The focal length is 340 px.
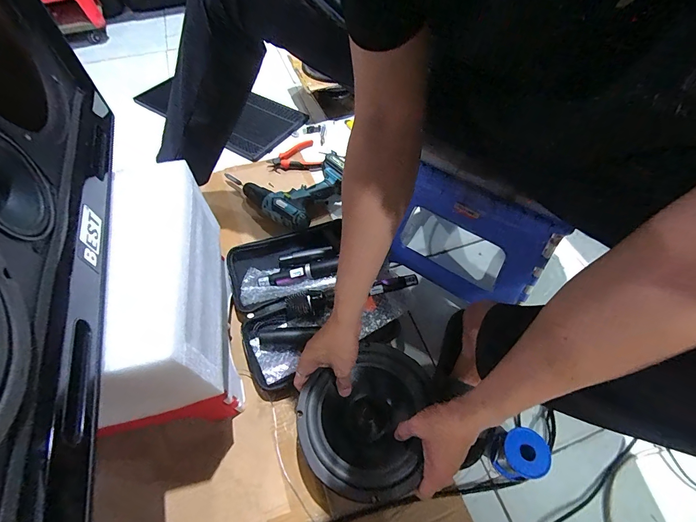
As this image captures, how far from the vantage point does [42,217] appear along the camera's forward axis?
325 millimetres

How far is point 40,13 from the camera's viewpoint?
43.4 cm

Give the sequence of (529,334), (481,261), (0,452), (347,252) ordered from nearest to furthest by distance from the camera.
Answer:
(0,452), (529,334), (347,252), (481,261)

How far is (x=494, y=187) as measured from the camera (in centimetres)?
47.5

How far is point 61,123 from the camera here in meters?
0.413

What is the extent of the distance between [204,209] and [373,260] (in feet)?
0.942

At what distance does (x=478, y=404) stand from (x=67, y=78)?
2.178 feet

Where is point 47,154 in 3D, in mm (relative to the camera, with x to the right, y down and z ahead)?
(-321, -114, 360)

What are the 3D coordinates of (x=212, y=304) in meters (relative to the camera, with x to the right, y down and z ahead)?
(-0.194, 0.062, 0.484)

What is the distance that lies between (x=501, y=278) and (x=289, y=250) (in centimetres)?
40.6

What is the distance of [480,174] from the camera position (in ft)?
1.564

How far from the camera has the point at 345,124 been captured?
1.040 m

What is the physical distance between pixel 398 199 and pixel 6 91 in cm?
48.7

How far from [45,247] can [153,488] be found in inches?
15.53

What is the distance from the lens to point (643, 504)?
0.498m

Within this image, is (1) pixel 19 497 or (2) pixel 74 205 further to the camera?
(2) pixel 74 205

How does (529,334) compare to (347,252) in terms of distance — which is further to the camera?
(347,252)

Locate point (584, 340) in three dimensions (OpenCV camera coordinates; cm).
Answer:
(20.1, 6.8, 28.7)

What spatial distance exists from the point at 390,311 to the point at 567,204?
32.7 cm

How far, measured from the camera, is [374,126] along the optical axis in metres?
0.386

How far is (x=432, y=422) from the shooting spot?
1.385 ft

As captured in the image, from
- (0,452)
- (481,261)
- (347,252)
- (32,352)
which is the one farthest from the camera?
(481,261)

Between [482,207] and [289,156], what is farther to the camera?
[289,156]
